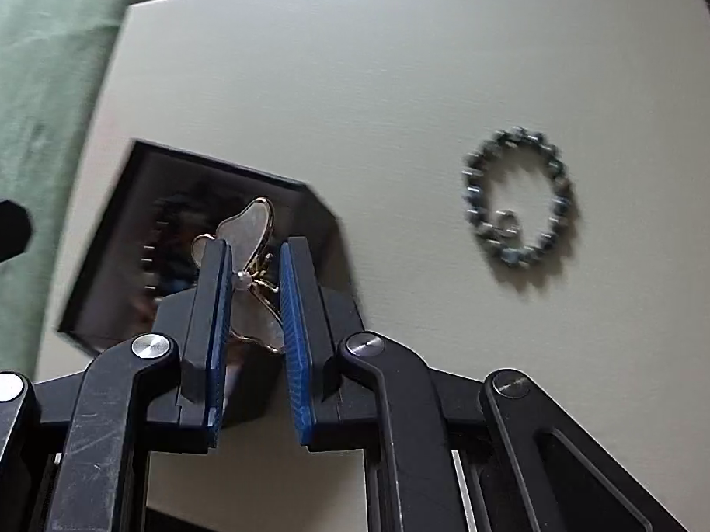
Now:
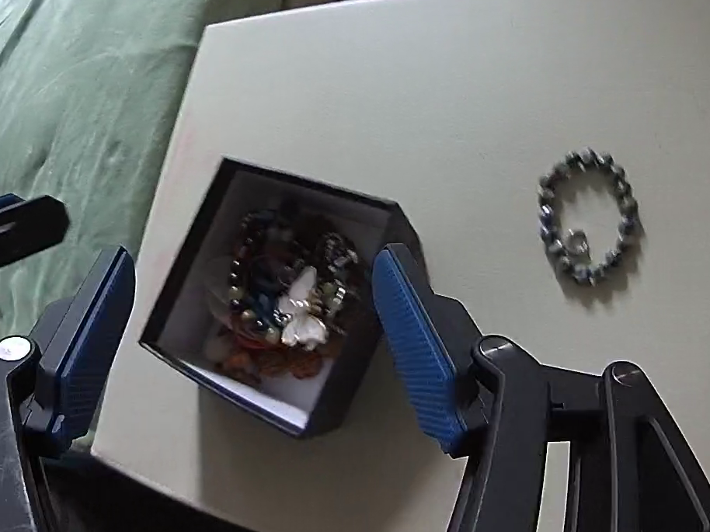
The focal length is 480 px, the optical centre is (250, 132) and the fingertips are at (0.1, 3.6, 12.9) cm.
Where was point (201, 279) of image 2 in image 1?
[117, 265]
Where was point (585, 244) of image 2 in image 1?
[515, 226]
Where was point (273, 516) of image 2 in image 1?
[202, 505]
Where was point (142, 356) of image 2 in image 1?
[59, 344]
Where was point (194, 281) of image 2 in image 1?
[111, 267]
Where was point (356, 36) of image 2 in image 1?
[280, 13]
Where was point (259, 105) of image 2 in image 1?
[178, 85]
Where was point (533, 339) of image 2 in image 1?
[459, 323]
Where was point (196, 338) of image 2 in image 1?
[116, 325]
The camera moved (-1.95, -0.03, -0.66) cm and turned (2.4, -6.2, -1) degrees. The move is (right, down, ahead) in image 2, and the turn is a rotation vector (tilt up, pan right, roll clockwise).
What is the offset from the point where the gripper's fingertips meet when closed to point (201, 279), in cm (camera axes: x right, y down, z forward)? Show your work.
In image 1: (117, 265)
Lens distortion: too large to triangulate
Depth ≈ 25.4 cm
Right of the camera ≈ -2.7 cm
Down from the camera ≈ 8.1 cm
Offset = (right, down, depth) − fingertips = (-2.7, 8.1, 25.4) − (0.1, 3.6, 12.9) = (-2.8, 4.5, 12.5) cm
Between the fingers? no
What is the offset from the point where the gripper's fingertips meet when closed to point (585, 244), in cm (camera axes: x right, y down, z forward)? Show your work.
In image 1: (515, 226)
Lens distortion: too large to triangulate
Depth ≈ 19.3 cm
Right of the camera ≈ 16.8 cm
Down from the camera ≈ 5.6 cm
Offset = (right, down, depth) − fingertips = (16.8, 5.6, 19.3) − (0.1, 3.6, 12.9) = (16.7, 2.0, 6.4) cm
Between the fingers? no
